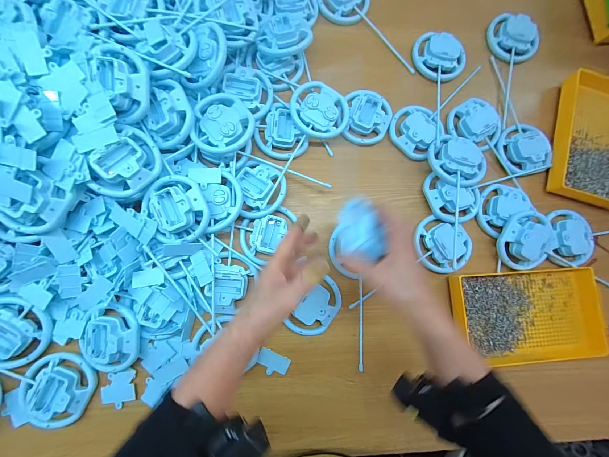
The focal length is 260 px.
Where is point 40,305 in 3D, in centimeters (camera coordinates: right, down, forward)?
(-40.2, 11.7, 39.1)

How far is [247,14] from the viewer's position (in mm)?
441

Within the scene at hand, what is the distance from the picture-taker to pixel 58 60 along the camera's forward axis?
0.359 m

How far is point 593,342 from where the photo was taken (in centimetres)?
46.5

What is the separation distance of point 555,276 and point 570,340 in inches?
4.62

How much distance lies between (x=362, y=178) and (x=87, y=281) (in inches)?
19.33

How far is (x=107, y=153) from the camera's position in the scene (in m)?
0.358

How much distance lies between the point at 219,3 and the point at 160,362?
0.593 metres

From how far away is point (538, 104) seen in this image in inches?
21.59

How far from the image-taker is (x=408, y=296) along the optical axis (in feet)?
0.929

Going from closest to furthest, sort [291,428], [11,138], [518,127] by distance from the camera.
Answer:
[11,138] < [291,428] < [518,127]

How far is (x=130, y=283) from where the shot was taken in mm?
406

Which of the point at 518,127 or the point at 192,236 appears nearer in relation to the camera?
the point at 192,236

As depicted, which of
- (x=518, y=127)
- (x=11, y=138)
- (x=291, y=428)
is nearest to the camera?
(x=11, y=138)

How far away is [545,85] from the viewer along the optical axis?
554 millimetres

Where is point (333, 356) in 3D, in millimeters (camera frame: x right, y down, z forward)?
(50, 220, 442)

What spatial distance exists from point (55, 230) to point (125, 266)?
0.104 meters

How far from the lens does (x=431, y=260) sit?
469 mm

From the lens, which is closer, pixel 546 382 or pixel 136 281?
pixel 136 281

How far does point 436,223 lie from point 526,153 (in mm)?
229

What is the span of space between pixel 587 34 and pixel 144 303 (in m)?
1.057

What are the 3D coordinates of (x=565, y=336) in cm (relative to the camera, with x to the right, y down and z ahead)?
(48.2, 19.9, 47.4)

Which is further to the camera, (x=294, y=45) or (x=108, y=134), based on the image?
(x=294, y=45)
